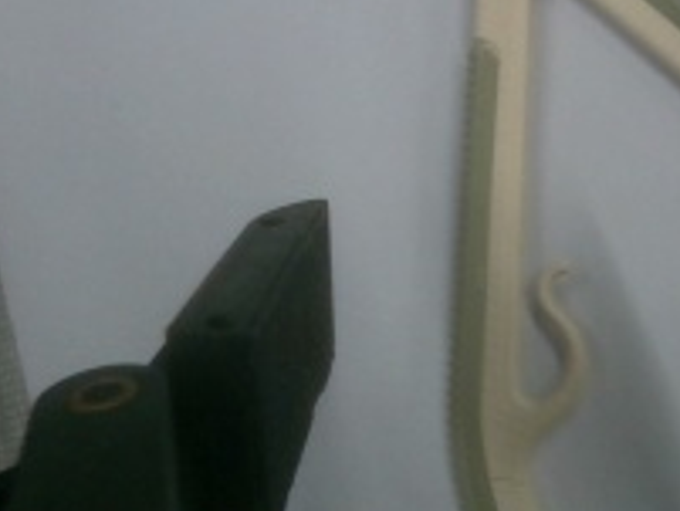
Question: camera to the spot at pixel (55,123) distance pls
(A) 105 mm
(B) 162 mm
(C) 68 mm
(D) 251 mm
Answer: (B)

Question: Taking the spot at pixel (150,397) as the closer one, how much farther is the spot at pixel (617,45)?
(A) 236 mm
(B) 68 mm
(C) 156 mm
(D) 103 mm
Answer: (B)

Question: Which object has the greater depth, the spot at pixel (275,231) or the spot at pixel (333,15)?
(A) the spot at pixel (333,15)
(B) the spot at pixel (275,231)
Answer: (A)

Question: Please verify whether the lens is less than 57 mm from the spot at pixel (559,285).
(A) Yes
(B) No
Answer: (B)

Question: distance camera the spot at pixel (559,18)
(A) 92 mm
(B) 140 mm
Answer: (B)

